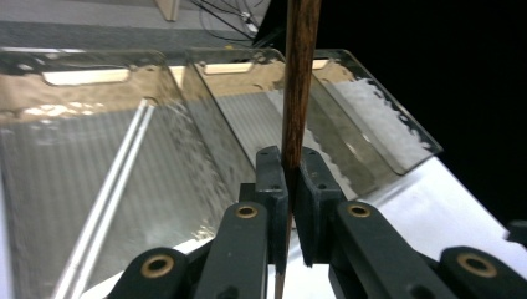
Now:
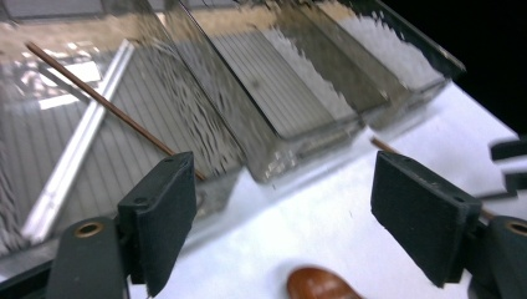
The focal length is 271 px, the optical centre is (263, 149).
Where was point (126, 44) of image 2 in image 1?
[144, 103]
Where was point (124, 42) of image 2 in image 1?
[143, 102]
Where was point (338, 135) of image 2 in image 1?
hidden
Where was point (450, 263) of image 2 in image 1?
on the gripper
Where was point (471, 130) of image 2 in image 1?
[443, 198]
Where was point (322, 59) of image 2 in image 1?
[321, 132]
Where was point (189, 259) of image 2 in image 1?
out of view
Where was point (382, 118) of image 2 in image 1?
[369, 189]
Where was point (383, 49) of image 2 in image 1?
[372, 116]
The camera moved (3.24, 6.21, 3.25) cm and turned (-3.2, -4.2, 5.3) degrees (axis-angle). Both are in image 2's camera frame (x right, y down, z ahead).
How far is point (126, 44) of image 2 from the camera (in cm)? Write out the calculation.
Same point in image 1: (144, 103)
Lens distortion: small
With the camera's turn undone = (144, 103) rotated by (3.2, 4.2, -5.3) degrees = (162, 99)
Disparity in y = 99 - 44 = 55 px
Pixels from centre = 99 - 149 = -50 px
Depth = (focal length * move down - pixels from centre * move ahead) / disparity = (271 * 6.21 - (-50) * 3.25) / 55 = (1682.91 - (-162.5)) / 55 = 1845.41 / 55 = 33.6 cm
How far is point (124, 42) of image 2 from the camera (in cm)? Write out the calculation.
Same point in image 1: (143, 102)
Lens distortion: small
With the camera's turn undone = (143, 102) rotated by (3.2, 4.2, -5.3) degrees = (161, 98)
Disparity in y = 98 - 42 = 56 px
Pixels from centre = 98 - 149 = -51 px
Depth = (focal length * move down - pixels from centre * move ahead) / disparity = (271 * 6.21 - (-51) * 3.25) / 56 = (1682.91 - (-165.75)) / 56 = 1848.66 / 56 = 33.0 cm
